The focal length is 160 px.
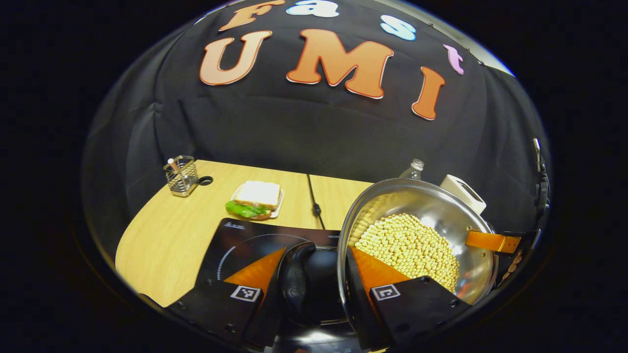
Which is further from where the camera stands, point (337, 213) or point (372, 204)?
point (337, 213)

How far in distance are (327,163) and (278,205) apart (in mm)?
315

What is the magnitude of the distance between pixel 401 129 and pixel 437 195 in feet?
1.388

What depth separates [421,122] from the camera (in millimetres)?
501

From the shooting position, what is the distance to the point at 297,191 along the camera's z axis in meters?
0.502

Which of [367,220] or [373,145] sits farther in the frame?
[373,145]

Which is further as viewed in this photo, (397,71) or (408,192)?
(397,71)

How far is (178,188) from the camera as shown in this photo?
0.332 metres

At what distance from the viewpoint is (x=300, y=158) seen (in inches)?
24.63

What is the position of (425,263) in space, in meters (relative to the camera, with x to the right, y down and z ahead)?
(0.166, 0.144, 0.154)

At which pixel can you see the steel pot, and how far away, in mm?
(441, 206), 210 mm

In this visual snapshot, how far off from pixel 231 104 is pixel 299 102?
263 mm

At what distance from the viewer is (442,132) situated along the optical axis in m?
0.514

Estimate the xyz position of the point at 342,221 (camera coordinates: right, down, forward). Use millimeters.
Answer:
(80, 136, 409)

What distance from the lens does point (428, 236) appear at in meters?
0.194

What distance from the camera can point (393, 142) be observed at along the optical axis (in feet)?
1.867

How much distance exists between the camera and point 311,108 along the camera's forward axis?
494mm

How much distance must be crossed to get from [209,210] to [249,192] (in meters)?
0.128
